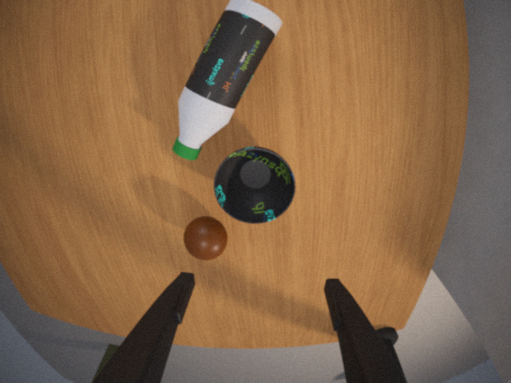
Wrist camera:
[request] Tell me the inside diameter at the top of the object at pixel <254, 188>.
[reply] 0.083 m.
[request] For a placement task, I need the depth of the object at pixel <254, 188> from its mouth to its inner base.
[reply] 0.043 m.
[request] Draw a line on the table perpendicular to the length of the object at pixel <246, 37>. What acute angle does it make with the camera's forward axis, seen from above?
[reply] 62°.
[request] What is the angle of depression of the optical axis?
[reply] 66°.
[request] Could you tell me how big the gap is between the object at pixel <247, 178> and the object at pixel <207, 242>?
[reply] 0.029 m.
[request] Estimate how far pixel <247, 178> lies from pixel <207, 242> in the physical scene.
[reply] 0.091 m.
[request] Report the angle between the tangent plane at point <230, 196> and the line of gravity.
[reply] 29°.
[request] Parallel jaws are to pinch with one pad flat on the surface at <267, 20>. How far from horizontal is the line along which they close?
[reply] 55°.
